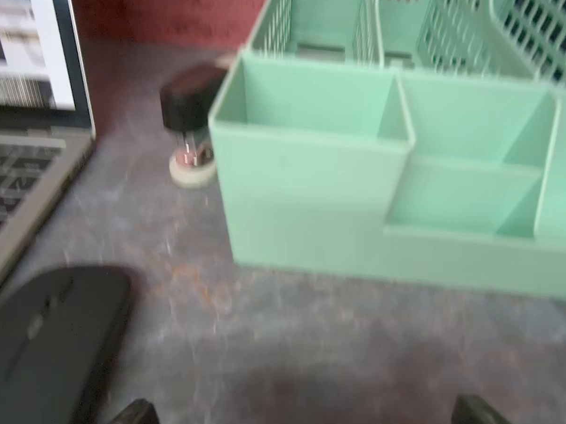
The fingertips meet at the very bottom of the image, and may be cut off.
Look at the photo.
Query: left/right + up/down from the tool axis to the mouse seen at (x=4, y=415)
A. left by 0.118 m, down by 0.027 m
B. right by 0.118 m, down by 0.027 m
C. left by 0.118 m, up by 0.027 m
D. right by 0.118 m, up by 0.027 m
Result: A
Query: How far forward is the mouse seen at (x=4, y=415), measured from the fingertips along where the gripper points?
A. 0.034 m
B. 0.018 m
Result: B
